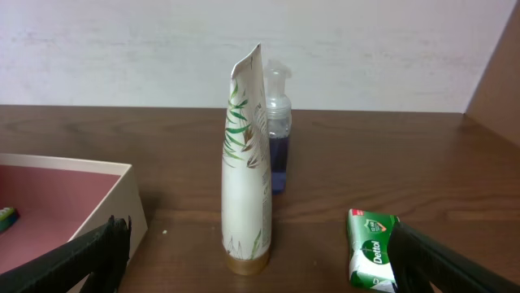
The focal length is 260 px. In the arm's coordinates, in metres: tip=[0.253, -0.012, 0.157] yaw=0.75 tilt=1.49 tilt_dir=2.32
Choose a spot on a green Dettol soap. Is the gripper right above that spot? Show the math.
Green Dettol soap: pixel (369, 225)
Where the gripper would land: below the picture
Gap right in the picture: about 0.122 m
Gap up in the picture: about 0.146 m
Picture right, in the arm's axes = (cos(yaw), sin(yaw)) = (cos(0.75), sin(0.75)) = (0.732, 0.682)
Picture up, in the arm's axes = (-sin(yaw), cos(yaw)) = (-0.682, 0.732)
Move = gap right * picture right + gap up * picture up = 0.122 * (0.732, 0.682) + 0.146 * (-0.682, 0.732) = (-0.010, 0.190) m
Goal = tip + move = (0.253, -0.012) + (-0.010, 0.190) = (0.243, 0.178) m
Distance to move = sqrt((-0.010)^2 + 0.190^2) = 0.190 m
Lined up (within 0.02 m)? 0.190 >= 0.02, so no
